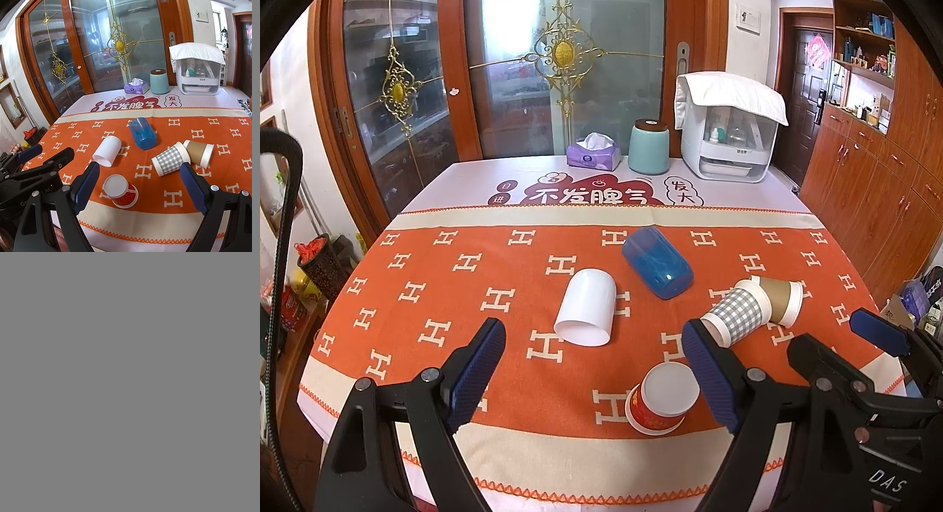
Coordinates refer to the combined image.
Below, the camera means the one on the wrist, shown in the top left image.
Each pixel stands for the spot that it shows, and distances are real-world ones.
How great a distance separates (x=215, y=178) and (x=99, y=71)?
0.987 metres

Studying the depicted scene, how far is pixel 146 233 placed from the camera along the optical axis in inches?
7.32

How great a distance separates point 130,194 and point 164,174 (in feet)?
0.345

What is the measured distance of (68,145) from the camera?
0.509m

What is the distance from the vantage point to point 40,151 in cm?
18.0

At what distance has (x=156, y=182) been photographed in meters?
0.290

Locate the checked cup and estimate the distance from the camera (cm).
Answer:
[170,159], 27.1 cm

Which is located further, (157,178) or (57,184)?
(157,178)

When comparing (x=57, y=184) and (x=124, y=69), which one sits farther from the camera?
(x=124, y=69)

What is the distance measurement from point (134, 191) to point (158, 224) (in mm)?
105

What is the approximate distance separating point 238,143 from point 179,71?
0.476 meters

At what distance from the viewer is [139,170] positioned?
1.099 ft

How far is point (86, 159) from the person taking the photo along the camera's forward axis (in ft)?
1.373

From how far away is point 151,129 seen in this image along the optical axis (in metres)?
0.386

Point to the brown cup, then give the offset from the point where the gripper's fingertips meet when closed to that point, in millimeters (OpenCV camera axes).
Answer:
[198,153], offset (172, 26, 135)

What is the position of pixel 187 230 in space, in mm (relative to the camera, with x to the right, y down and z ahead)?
(133, 238, 163)

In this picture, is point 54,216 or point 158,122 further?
point 158,122

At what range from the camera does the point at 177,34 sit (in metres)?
0.547

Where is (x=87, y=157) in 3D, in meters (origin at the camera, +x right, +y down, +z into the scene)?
(-0.148, 0.117, 0.424)
